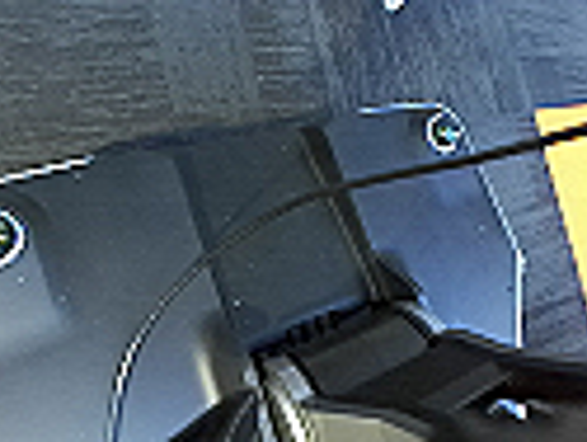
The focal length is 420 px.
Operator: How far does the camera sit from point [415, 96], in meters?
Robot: around 0.945 meters
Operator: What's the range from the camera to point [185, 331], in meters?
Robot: around 0.400 meters
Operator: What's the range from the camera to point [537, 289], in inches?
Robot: around 38.8 inches
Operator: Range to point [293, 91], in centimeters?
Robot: around 82.7 centimeters
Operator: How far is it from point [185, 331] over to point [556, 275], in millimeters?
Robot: around 975 millimeters
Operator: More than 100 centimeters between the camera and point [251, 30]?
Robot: no
